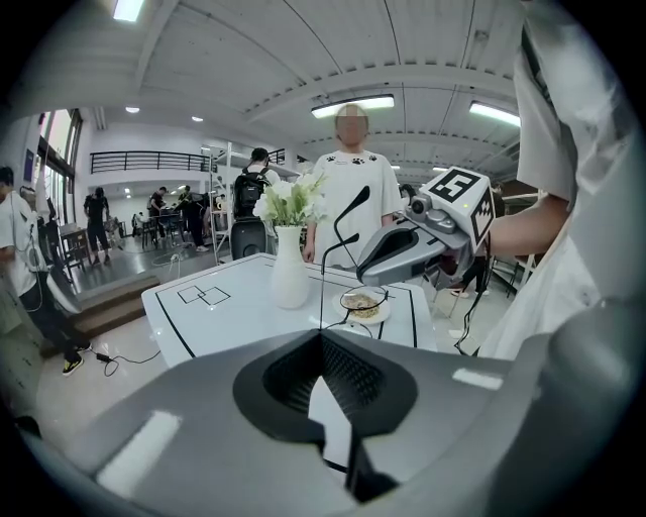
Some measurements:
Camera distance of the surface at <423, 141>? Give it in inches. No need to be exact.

99 in

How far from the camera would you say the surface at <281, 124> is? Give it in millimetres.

2609 mm

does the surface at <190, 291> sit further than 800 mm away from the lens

no

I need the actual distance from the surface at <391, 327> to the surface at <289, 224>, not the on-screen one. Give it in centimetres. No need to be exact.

34 cm

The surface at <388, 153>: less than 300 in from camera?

yes

